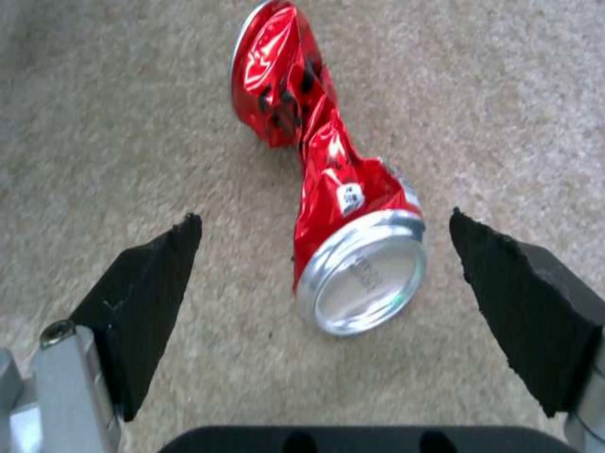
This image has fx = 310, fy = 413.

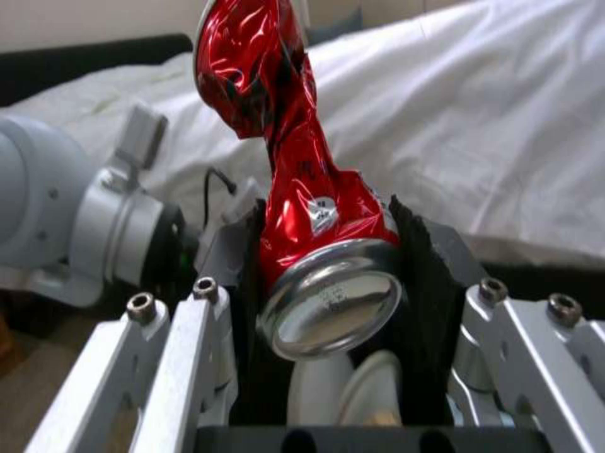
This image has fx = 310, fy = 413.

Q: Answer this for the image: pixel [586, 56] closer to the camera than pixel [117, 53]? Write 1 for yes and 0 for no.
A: 1
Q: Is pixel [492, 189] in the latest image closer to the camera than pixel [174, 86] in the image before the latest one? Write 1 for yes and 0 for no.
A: 0
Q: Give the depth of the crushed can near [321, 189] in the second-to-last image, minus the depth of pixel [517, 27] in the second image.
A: -17.6 cm
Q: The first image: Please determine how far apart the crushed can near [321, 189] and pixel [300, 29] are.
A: approximately 5.4 cm
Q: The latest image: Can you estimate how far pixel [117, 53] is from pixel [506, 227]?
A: approximately 190.2 cm
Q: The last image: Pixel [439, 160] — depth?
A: approximately 33.9 cm
